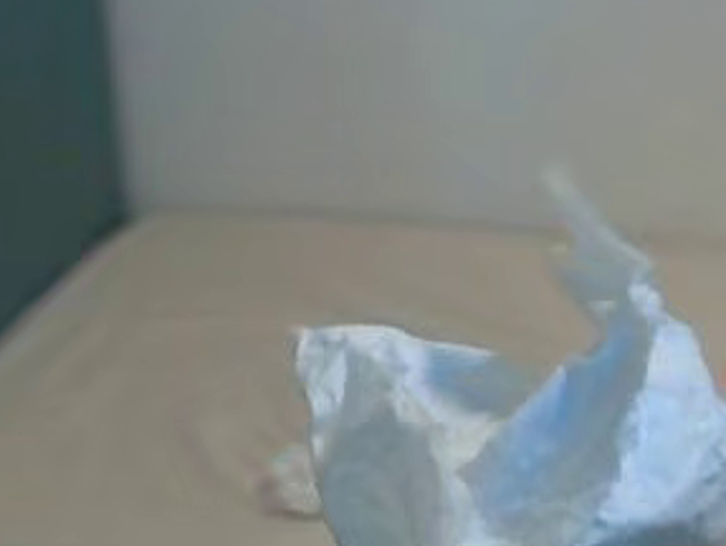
* **far object the surface at (145, 420) vs the surface at (641, 471):** The surface at (145, 420)
* **the surface at (532, 527) camera depth:** 7.9 centimetres
* **lens-to-crumpled white tissue located at (514, 458) distance:** 8.3 centimetres
